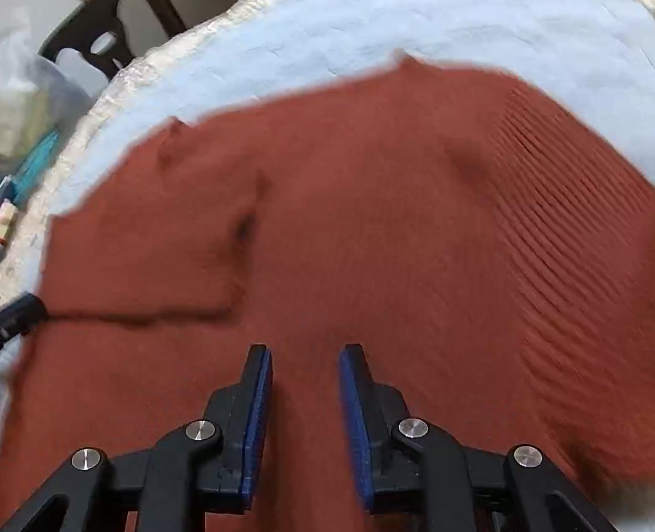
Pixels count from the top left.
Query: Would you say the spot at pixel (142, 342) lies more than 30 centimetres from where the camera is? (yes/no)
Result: No.
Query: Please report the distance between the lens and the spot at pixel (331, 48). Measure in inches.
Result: It's about 8.7 inches away.
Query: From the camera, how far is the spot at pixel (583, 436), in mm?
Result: It's about 80 millimetres away.
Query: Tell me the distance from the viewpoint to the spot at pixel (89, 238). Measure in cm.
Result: 22.0 centimetres or so.
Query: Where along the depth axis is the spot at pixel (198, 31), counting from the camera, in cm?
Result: Approximately 39.3 centimetres.
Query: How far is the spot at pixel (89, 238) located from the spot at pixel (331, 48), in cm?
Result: It's about 20.9 centimetres.
